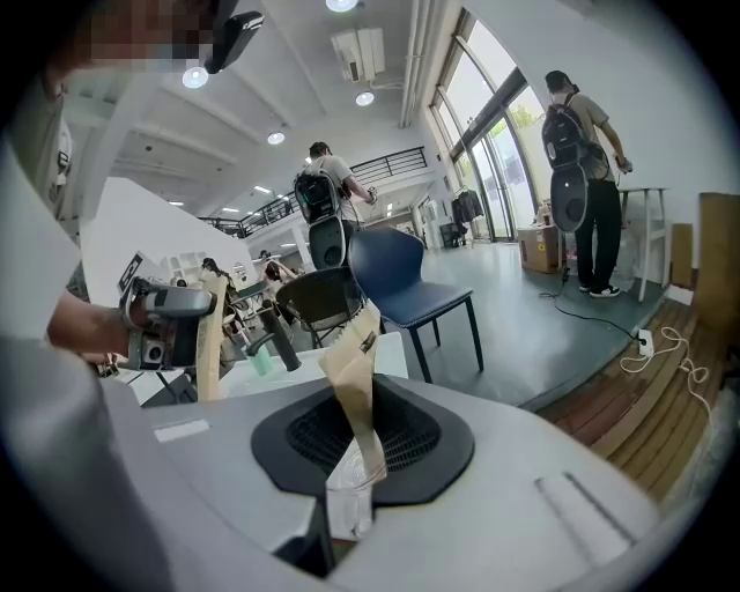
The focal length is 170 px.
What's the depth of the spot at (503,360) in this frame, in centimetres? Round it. 75 cm.
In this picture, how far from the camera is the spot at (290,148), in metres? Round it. 5.06 m.
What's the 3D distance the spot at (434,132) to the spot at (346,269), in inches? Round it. 217 in.
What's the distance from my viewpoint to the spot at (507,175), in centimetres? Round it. 242 cm.
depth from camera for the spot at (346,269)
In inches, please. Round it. 36 in.
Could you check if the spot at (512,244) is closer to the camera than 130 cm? No.
